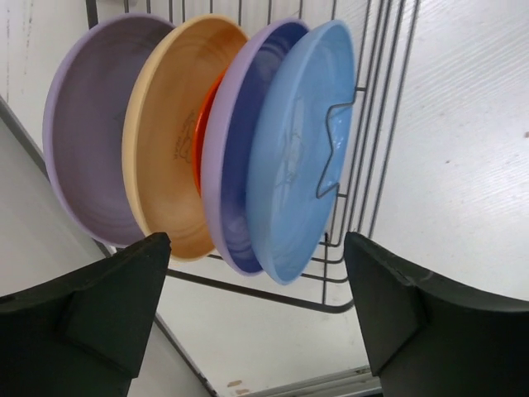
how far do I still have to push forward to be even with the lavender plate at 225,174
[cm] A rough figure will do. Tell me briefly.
4 centimeters from the fingertips.
